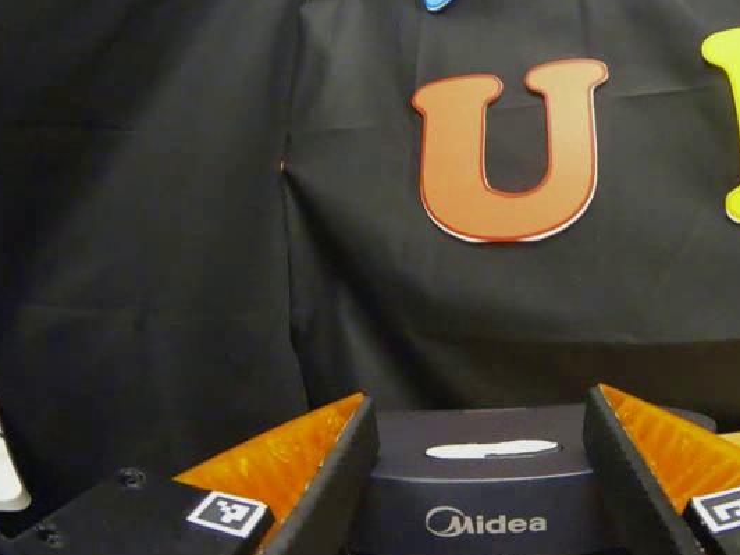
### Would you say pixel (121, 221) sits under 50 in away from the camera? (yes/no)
Yes

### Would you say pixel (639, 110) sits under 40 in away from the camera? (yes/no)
Yes

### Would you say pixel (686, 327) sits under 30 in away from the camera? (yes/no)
Yes

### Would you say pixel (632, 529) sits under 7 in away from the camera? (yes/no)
Yes

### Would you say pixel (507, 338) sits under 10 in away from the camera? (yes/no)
No

